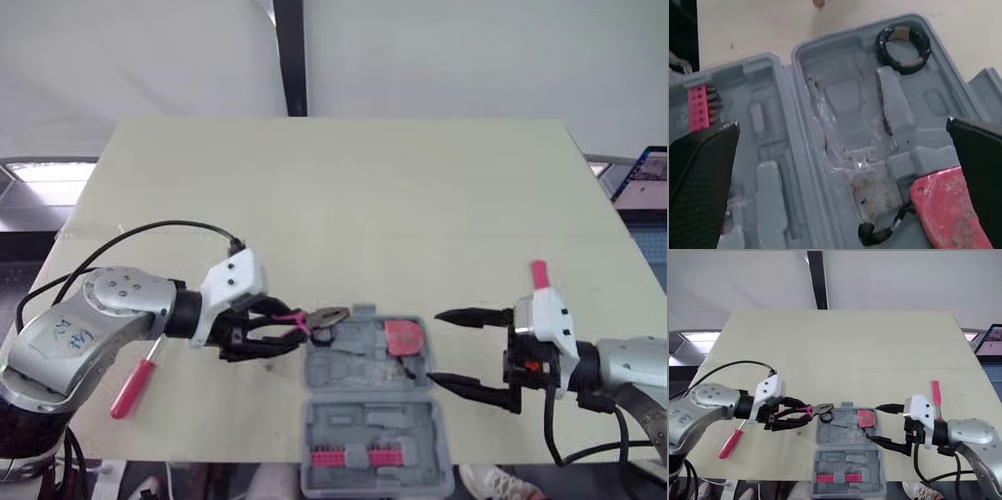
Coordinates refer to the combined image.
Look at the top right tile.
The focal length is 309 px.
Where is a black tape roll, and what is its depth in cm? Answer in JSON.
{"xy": [882, 46], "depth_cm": 25.9}
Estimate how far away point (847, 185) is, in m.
0.217
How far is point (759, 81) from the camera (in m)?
0.269
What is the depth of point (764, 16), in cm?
32.1
